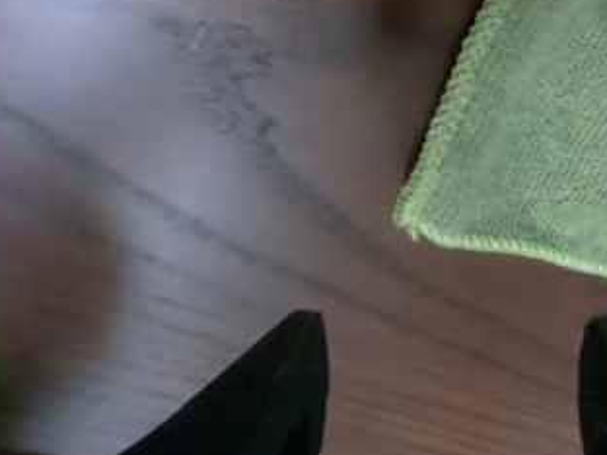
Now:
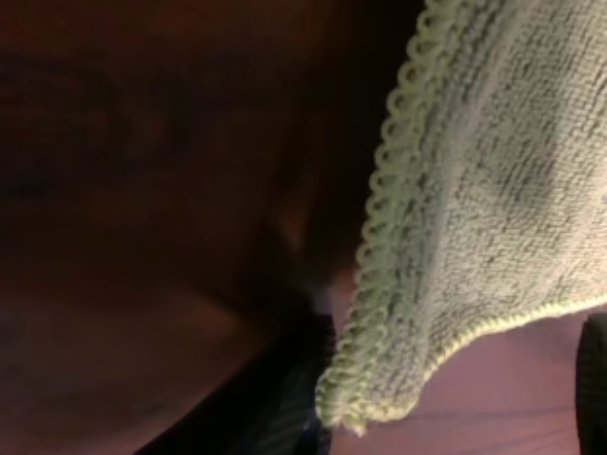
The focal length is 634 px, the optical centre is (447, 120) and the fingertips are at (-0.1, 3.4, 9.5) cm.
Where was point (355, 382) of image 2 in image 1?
[415, 200]
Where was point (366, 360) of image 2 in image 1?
[423, 189]
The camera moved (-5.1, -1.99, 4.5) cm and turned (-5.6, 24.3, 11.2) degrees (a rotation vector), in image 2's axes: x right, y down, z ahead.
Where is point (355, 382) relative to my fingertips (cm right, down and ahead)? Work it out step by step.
Match in image 1: (415, 200)
Lens distortion: small
Without the rotation = (415, 200) rotated by (5.6, -24.3, -11.2) degrees = (137, 176)
Disparity in x = 137 − 355 = -218 px
Pixels from centre = 137 − 447 = -310 px
Depth = (focal length × move right − pixels from centre × move ahead) / disparity = (634 × (-5.1) − (-310) × 4.5) / (-218) = (-3233.4 − (-1395)) / (-218) = -1838.4 / (-218) = 8.4 cm
Right of the camera = (x − centre x) × depth / focal length = (355 − 447) × 8.4 / 634 = -1.2 cm
Down from the camera = (y − centre y) × depth / focal length = (382 − 120) × 8.4 / 634 = 3.5 cm
From the fingertips = (right, down, depth) − fingertips = (-1.2, 3.5, 8.4) − (-0.1, 3.4, 9.5) = (-1.1, 0.1, -1.1) cm
Between the fingers? yes
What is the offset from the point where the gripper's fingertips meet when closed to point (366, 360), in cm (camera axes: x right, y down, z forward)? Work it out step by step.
Match in image 1: (423, 189)
Lens distortion: small
Without the rotation = (423, 189) rotated by (5.6, -24.3, -11.2) degrees = (144, 162)
Disparity in x = 144 − 366 = -222 px
Pixels from centre = 144 − 447 = -303 px
Depth = (focal length × move right − pixels from centre × move ahead) / disparity = (634 × (-5.1) − (-303) × 4.5) / (-222) = (-3233.4 − (-1363.5)) / (-222) = -1869.9 / (-222) = 8.4 cm
Right of the camera = (x − centre x) × depth / focal length = (366 − 447) × 8.4 / 634 = -1.1 cm
Down from the camera = (y − centre y) × depth / focal length = (360 − 120) × 8.4 / 634 = 3.2 cm
From the fingertips = (right, down, depth) − fingertips = (-1.1, 3.2, 8.4) − (-0.1, 3.4, 9.5) = (-1.0, -0.2, -1.1) cm
Between the fingers? yes
